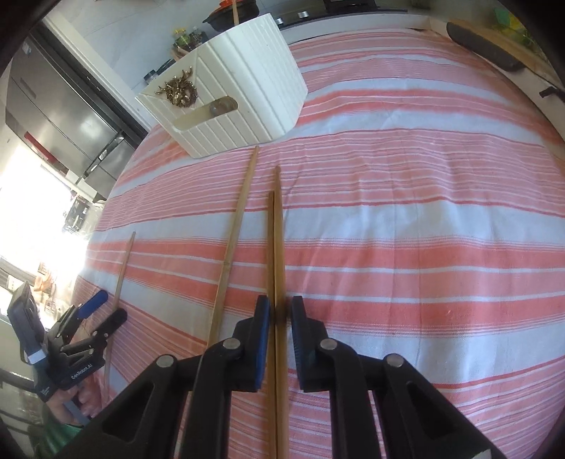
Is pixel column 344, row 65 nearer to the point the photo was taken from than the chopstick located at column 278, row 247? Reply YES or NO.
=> NO.
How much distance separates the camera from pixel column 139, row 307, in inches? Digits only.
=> 7
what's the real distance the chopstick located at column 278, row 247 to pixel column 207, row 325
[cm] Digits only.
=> 8
